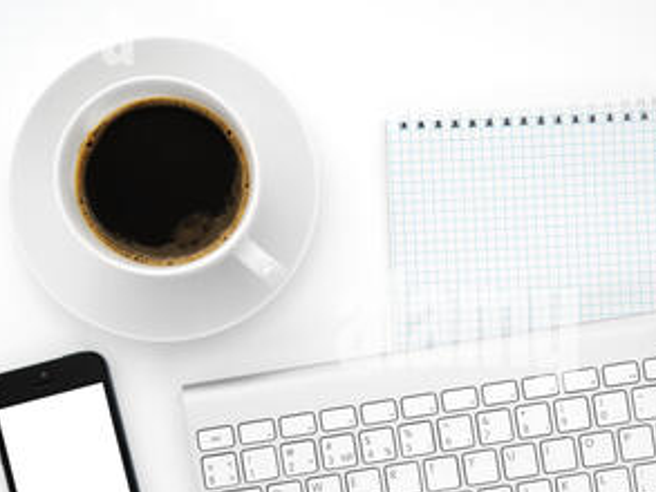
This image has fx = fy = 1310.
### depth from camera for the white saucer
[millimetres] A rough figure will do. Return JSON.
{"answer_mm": 621}

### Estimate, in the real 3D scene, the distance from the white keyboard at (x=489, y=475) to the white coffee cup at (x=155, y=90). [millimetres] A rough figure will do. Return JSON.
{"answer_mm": 236}

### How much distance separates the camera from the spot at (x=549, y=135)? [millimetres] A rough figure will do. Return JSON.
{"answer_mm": 649}

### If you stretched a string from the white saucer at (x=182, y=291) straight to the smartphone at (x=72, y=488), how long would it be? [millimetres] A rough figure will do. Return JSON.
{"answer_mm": 113}

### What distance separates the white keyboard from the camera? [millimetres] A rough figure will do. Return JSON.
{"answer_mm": 630}

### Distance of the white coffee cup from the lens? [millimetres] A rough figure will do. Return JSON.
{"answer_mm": 584}

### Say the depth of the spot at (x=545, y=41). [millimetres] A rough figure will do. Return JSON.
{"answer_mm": 651}

